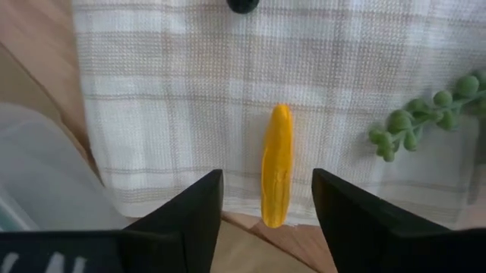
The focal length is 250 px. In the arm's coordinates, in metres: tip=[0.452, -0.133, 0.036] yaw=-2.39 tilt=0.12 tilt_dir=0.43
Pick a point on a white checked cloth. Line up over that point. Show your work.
White checked cloth: at (175, 90)
Spot straight below the gripper: (271, 172)
Offset right in the picture ≈ -0.046 m
Offset up in the picture ≈ 0.036 m
Picture right, in the arm's axes = (cos(yaw), sin(yaw)) = (cos(-2.39), sin(-2.39)) = (-0.731, -0.683)
Picture up, in the arm's axes = (-sin(yaw), cos(yaw)) = (0.683, -0.731)
Move = offset right × picture right + offset up × picture up = -0.046 × (-0.731, -0.683) + 0.036 × (0.683, -0.731) = (0.058, 0.005) m
New position = tip + move = (0.452, -0.133) + (0.058, 0.005) = (0.510, -0.128) m
Distance to move = √(0.058² + 0.005²) = 0.058 m
Lined up before the move (within 0.02 m)? 0.058 ≥ 0.02, so no
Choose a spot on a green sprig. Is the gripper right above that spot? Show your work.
Green sprig: at (425, 114)
Spot straight below the gripper: (271, 172)
Offset right in the picture ≈ 0.069 m
Offset up in the picture ≈ 0.027 m
Picture right, in the arm's axes = (cos(yaw), sin(yaw)) = (cos(-2.39), sin(-2.39)) = (-0.731, -0.683)
Picture up, in the arm's axes = (-sin(yaw), cos(yaw)) = (0.683, -0.731)
Move = offset right × picture right + offset up × picture up = 0.069 × (-0.731, -0.683) + 0.027 × (0.683, -0.731) = (-0.032, -0.067) m
New position = tip + move = (0.452, -0.133) + (-0.032, -0.067) = (0.420, -0.200) m
Distance to move = √((-0.032)² + (-0.067)²) = 0.074 m
Lined up (within 0.02 m)? 0.074 ≥ 0.02, so no
